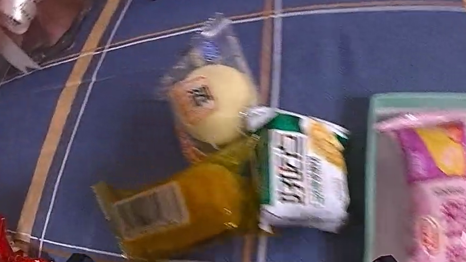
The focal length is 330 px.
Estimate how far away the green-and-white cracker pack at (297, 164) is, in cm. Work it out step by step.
Physical size: about 6.3 cm
Opposite edges: (297, 113), (299, 226)
Size in pixels = sqrt((299 - 297)^2 + (226 - 113)^2) = 113 px
Depth = focal length * physical size / size in pixels = 330 * 6.3 / 113 = 18.4 cm
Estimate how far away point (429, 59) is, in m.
0.211
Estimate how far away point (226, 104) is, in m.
0.200
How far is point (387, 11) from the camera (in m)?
0.243
